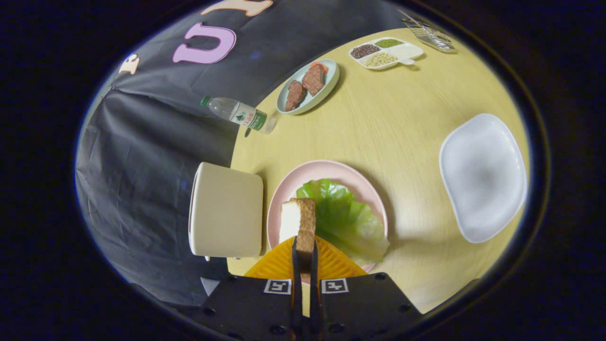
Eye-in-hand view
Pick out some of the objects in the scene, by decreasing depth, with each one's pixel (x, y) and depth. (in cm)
- brown meat patty: [297, 93], 35.7 cm
- plastic water bottle: [233, 110], 33.5 cm
- brown meat patty: [313, 80], 32.1 cm
- white divided dish: [331, 78], 25.5 cm
- pink plate: [363, 191], 17.9 cm
- green lettuce leaf: [350, 225], 17.2 cm

